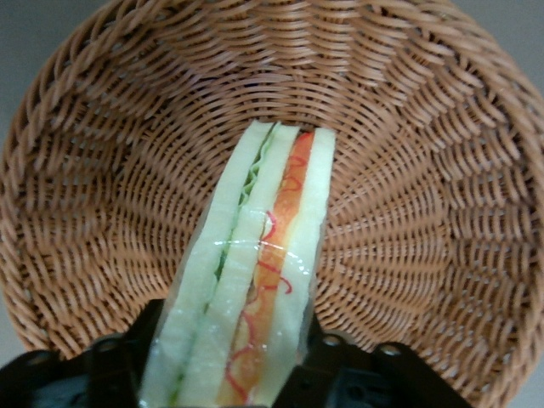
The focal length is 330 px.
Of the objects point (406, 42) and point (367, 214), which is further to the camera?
point (367, 214)

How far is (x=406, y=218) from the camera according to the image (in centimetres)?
20.1

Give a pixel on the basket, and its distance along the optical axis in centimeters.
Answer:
(408, 169), 19.5 centimeters

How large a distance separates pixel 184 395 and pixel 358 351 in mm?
61

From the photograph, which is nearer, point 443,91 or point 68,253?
point 443,91

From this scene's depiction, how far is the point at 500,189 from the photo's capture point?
17.1 cm

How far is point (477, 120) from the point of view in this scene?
0.531 feet

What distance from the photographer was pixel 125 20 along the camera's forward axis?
0.473ft

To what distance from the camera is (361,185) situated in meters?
0.198

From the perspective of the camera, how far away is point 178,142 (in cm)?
19.7

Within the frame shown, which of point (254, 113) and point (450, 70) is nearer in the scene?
point (450, 70)

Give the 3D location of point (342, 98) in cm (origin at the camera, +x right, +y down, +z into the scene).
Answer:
(3.9, -6.3, 18.8)

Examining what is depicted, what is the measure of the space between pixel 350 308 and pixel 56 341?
18.0cm

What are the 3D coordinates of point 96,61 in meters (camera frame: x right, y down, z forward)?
(-0.084, -0.069, 0.154)

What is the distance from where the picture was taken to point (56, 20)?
0.641 ft

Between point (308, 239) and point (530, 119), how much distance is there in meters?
0.117

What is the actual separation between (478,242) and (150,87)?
20.6cm

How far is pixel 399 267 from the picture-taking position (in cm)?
20.8
